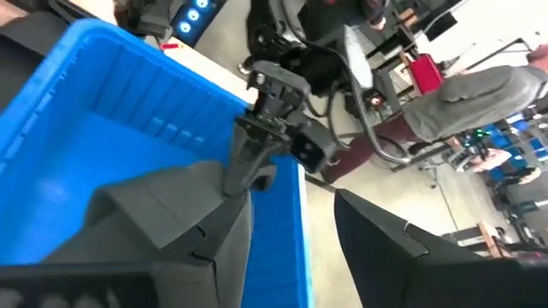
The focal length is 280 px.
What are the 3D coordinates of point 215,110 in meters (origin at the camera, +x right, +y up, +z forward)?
(-0.112, 0.080, 0.546)

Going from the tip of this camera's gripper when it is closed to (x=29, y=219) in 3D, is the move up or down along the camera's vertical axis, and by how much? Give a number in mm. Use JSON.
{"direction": "down", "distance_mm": 81}

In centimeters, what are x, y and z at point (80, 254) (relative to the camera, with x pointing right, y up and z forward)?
(-12.4, -6.6, 17.8)

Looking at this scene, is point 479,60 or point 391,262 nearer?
point 391,262

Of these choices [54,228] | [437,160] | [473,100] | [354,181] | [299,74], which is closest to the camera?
[299,74]

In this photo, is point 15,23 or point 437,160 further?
point 437,160

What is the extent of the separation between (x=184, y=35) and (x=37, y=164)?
5.494 ft

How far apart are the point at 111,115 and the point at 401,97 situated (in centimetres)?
383.0

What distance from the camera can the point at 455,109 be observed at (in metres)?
1.820

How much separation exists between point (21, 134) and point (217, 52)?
2.260 meters

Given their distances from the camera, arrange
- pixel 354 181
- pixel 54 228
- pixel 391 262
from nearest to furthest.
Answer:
pixel 391 262
pixel 54 228
pixel 354 181

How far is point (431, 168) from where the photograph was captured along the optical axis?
15.964 feet

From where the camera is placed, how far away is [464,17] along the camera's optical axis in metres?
4.186

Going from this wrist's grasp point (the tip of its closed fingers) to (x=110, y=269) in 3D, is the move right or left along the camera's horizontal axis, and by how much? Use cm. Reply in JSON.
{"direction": "left", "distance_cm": 3.1}

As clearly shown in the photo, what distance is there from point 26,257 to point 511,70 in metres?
2.283

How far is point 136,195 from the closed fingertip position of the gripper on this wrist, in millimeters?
120

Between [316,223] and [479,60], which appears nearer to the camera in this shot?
[316,223]

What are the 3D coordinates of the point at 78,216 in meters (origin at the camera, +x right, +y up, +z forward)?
(-0.315, -0.105, 0.449)

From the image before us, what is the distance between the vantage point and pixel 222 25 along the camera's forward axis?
263.0cm

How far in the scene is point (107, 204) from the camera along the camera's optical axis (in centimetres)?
17.6

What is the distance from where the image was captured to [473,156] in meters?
4.198

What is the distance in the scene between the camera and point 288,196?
0.554 metres

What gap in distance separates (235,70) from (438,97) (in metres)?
1.594

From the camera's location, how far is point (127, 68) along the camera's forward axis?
46.1 cm

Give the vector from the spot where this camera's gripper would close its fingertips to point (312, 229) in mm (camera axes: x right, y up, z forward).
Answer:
(301, -588, 2070)

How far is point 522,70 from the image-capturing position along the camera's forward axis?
165.9 cm

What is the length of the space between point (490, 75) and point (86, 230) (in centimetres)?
219.0
